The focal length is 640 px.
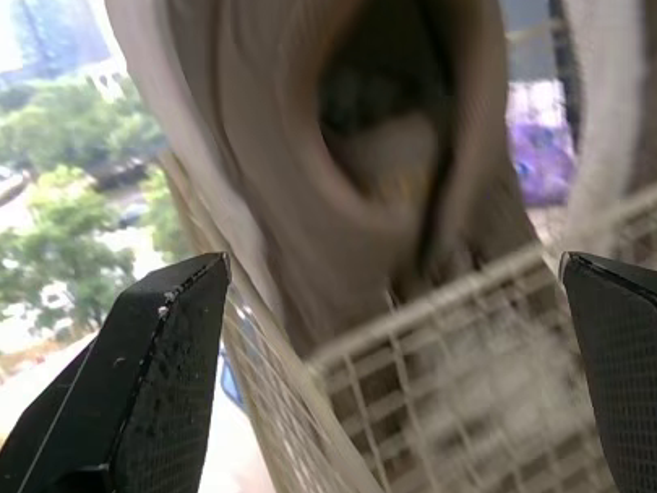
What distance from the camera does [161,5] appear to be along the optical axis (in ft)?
0.365

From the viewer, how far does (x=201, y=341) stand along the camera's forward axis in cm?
8.7

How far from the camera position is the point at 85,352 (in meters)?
0.072

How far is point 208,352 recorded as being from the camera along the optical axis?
0.091 metres

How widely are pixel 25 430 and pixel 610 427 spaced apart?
0.072 m

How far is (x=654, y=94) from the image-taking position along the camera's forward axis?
19.4 cm

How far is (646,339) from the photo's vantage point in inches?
3.01

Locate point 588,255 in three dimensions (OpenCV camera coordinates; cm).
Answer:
(4.3, 0.1, 10.5)

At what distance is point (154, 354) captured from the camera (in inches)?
2.77

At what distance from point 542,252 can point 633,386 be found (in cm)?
7.3

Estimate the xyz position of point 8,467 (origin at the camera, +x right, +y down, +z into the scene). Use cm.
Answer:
(-3.0, 2.1, 6.1)

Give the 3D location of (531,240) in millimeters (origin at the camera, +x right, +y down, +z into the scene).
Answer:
(47, -1, 148)

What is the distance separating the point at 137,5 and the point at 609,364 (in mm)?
99

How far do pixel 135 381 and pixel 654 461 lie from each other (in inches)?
2.34

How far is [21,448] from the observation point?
0.063 meters

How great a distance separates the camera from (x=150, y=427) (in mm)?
67

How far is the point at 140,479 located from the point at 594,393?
6.6 centimetres
